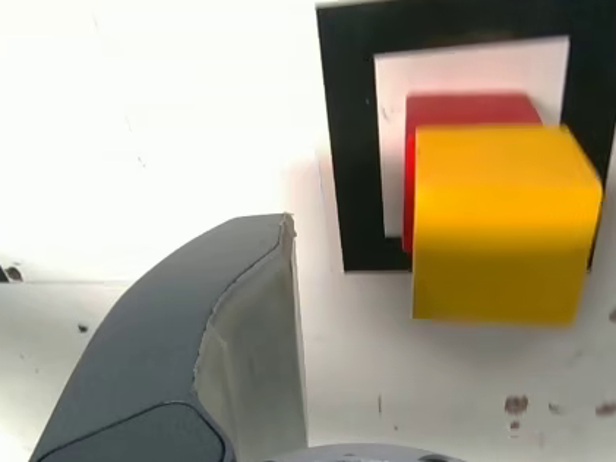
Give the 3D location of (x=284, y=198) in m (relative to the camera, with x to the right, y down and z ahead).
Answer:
(-0.010, -0.013, 0.232)

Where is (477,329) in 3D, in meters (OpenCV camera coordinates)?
(0.074, 0.043, 0.250)

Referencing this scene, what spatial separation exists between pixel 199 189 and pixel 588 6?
150 millimetres

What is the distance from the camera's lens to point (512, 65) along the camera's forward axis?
0.635 ft

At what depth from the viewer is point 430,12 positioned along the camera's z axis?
7.46 inches

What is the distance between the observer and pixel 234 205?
237 millimetres

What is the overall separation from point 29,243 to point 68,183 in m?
0.043

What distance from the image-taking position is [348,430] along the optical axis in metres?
0.295

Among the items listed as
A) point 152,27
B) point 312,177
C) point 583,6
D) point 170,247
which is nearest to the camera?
point 583,6

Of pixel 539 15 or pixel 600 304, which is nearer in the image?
pixel 539 15

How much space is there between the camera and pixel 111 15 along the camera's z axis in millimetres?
205

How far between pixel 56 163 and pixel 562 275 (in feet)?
0.653

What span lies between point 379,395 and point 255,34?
0.579ft

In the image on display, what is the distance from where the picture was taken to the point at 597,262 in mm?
224

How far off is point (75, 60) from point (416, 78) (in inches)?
4.95

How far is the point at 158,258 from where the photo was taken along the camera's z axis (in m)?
0.257

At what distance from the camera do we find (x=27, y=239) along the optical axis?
0.865ft

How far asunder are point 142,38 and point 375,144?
92 millimetres

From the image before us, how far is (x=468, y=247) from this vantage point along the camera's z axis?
0.144 meters

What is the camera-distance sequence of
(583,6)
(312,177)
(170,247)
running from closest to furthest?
(583,6) < (312,177) < (170,247)

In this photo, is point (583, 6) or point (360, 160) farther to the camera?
point (360, 160)

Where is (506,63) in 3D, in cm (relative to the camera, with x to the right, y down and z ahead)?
(6.5, -5.5, 19.4)
